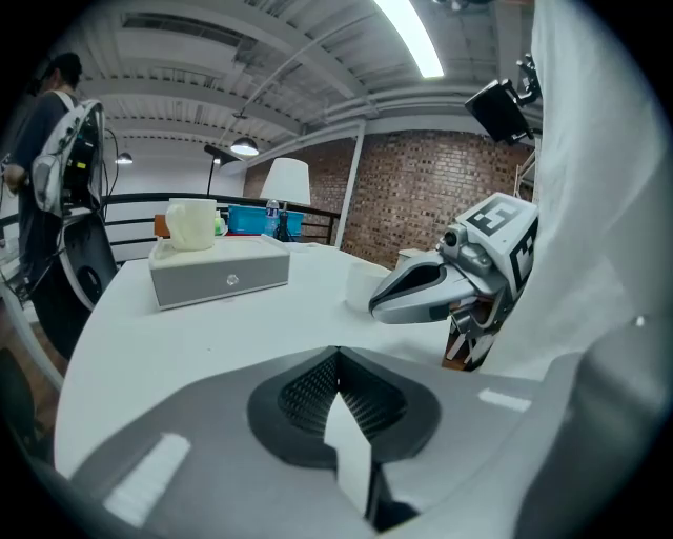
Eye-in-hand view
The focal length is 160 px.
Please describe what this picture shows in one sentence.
A fisheye view from a gripper shows a white table holding a grey box with a pale mug on top, a lamp and another white cup near a second gripper, while a person stands to the left in an industrial-style room.
Depth-wise, which is further back, the spot at pixel (387, 210) or the box at (219, 274)?
The spot at pixel (387, 210)
Check the photo: how much farther is the spot at pixel (406, 264) than the spot at pixel (391, 316)?
Approx. 1.6 in
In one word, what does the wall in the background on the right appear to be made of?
Brick
Could you estimate how far the mug at (191, 224) is from the camera?
Approx. 8.0 in
